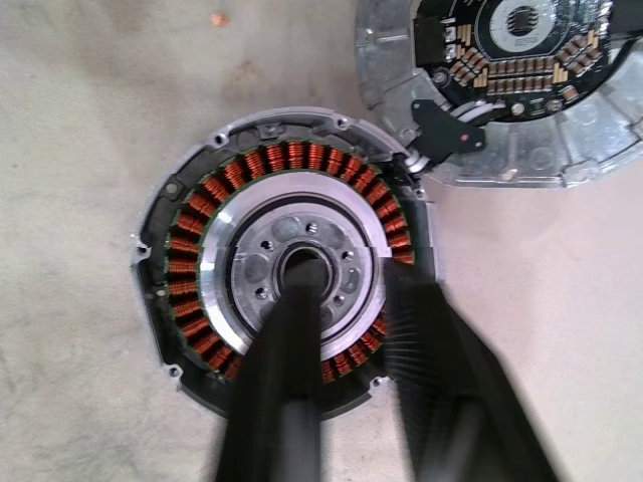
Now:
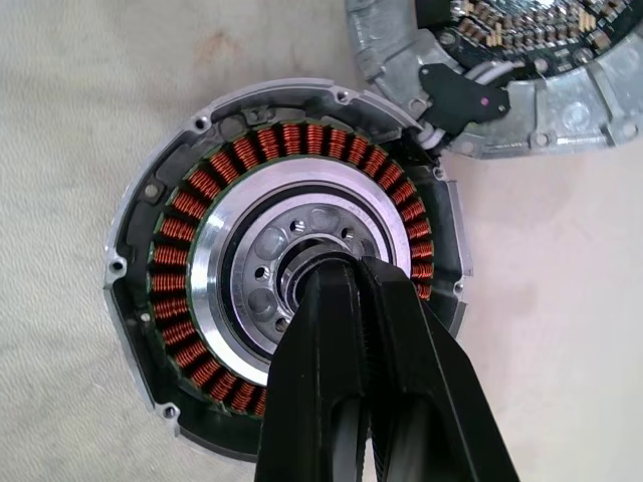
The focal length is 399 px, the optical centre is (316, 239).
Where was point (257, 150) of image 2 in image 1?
moved
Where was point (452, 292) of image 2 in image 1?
hidden
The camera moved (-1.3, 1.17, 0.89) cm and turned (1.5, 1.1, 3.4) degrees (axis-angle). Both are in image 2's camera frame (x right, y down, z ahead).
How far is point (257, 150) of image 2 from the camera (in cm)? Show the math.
Same point in image 1: it moved, so can't triangulate
Depth by eye ≈ 9.7 cm
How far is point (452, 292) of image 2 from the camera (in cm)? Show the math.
Same point in image 1: hidden, so can't triangulate
Depth by eye ≈ 11.1 cm
